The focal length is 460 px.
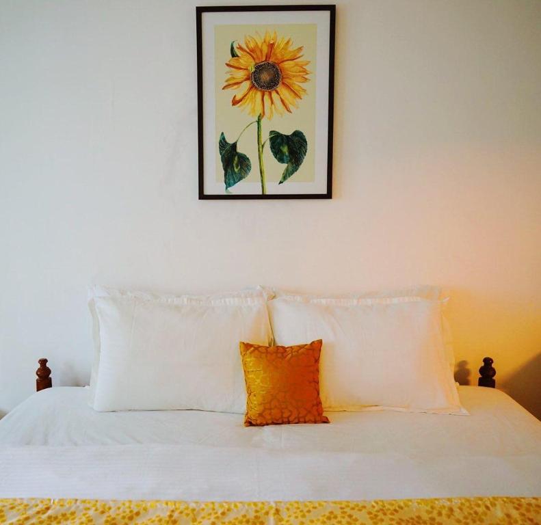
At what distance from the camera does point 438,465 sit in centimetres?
136

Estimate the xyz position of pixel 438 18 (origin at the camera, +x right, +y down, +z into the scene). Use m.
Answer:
(0.75, -1.10, 2.08)

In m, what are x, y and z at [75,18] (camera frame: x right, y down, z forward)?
(-0.88, -1.11, 2.10)

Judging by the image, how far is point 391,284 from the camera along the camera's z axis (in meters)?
2.25

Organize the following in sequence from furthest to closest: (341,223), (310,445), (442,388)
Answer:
(341,223) → (442,388) → (310,445)

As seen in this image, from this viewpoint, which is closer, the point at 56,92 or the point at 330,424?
the point at 330,424

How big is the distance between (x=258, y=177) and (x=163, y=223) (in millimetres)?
505

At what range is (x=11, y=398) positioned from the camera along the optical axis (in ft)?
7.64

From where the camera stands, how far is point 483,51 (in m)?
2.10

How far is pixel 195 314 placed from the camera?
1.98m

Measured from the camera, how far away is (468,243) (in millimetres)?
2223

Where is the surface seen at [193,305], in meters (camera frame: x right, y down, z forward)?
(-0.34, 0.19, 2.04)

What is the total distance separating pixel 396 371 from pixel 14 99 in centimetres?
209

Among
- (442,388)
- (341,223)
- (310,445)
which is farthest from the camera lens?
(341,223)

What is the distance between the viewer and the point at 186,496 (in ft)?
4.03

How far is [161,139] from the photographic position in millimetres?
2166

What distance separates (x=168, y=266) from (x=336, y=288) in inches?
32.3

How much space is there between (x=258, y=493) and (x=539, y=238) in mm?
1807

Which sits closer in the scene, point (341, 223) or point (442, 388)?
point (442, 388)

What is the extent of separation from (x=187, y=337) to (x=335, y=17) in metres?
1.55

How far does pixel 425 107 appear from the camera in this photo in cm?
214

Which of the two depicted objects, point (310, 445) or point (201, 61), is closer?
point (310, 445)

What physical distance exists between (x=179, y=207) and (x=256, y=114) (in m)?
0.56
